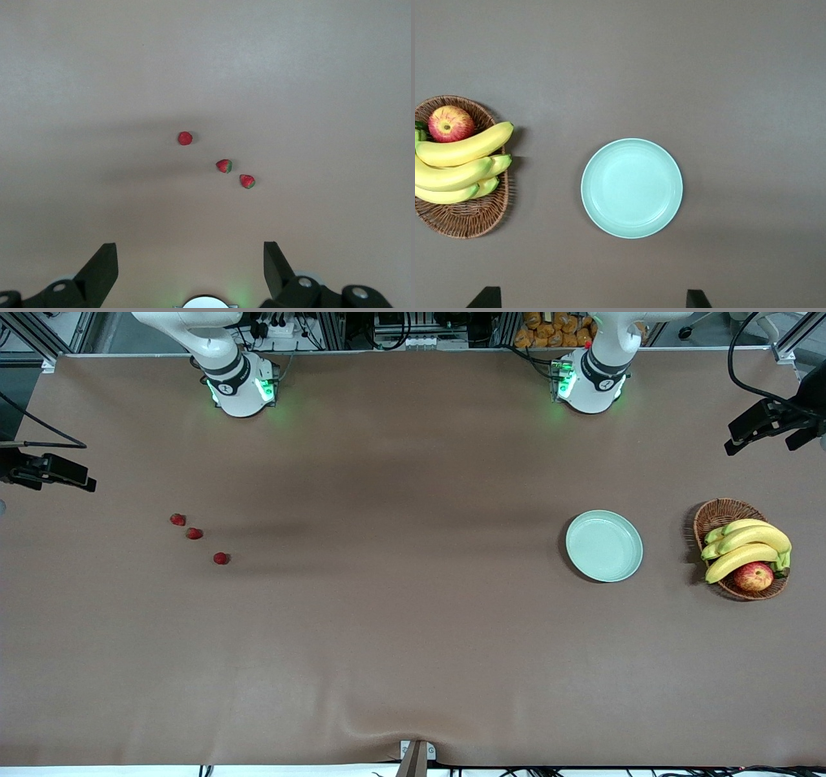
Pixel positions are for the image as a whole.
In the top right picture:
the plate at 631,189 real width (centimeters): 20
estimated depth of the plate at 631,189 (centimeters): 64
